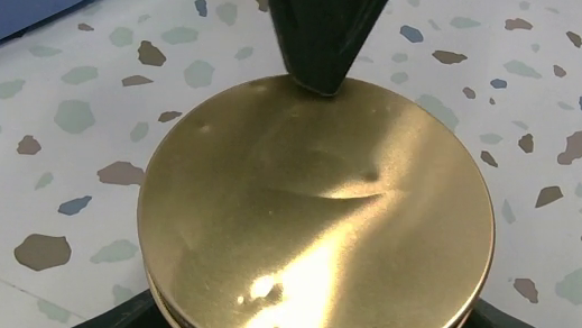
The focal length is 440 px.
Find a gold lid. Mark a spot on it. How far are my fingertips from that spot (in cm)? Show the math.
Where the fingertips would meet: pixel (310, 287), depth ≈ 14.8 cm
Gold lid: pixel (316, 230), depth ≈ 9.4 cm
Forward = object depth - fingertip depth = 9.4 - 14.8 = -5.4 cm
Right of the fingertips ≈ 0.4 cm
Down from the fingertips ≈ -2.1 cm
Distance = √(forward² + right² + down²) = √((-5.4)² + 0.4² + (-2.1)²) = 5.8 cm
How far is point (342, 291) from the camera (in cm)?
8.8
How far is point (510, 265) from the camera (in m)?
0.174
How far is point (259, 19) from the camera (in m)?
0.239
